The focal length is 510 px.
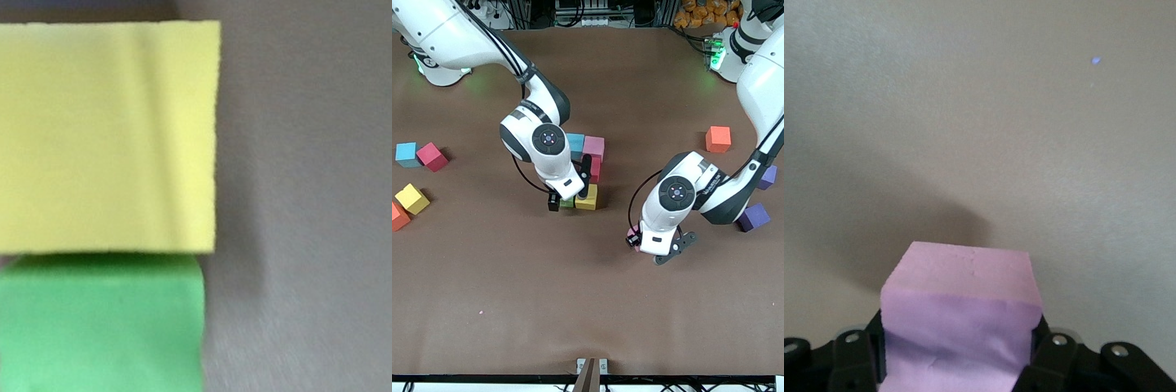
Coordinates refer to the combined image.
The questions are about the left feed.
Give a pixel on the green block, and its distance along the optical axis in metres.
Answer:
[98, 363], 0.131 metres

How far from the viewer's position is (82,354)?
130 mm

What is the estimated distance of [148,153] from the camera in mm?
126

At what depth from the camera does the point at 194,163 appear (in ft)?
0.42

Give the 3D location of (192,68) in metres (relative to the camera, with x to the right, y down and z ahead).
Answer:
(-0.001, -0.031, 0.126)

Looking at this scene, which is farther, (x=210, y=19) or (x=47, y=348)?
(x=210, y=19)

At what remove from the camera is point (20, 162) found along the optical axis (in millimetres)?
123

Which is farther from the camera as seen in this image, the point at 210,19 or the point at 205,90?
the point at 210,19

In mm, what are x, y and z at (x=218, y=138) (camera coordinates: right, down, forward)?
(7, -21, 189)

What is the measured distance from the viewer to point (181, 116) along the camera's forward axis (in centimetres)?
12.7

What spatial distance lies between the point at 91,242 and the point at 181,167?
30mm

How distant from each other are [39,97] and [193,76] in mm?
38

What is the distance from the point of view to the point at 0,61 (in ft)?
0.40

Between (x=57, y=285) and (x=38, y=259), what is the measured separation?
1.8cm

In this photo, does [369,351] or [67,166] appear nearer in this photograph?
[67,166]

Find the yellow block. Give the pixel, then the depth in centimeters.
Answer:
(97, 137), 12.5 centimeters

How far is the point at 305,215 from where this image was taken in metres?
0.19

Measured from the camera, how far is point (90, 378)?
131 mm
